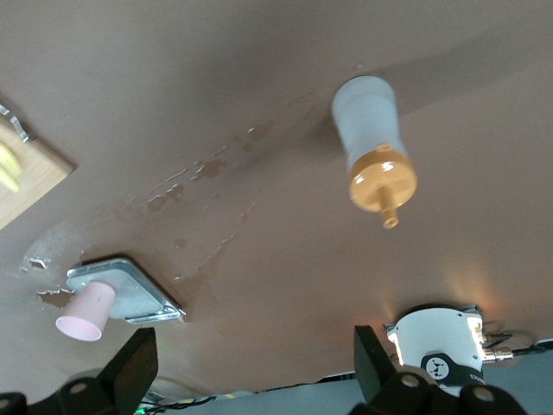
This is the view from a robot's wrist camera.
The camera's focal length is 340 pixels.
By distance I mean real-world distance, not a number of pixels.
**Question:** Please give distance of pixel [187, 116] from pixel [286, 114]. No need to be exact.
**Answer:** 13 cm

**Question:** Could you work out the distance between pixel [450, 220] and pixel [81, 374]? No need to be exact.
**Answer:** 116 cm

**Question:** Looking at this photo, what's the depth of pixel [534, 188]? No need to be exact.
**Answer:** 45 cm

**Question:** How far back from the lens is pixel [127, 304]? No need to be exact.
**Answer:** 67 cm

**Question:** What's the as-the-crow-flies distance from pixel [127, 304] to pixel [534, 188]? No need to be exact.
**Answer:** 73 cm

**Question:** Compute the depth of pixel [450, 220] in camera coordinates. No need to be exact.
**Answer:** 51 cm

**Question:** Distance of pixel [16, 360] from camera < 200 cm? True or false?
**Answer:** true

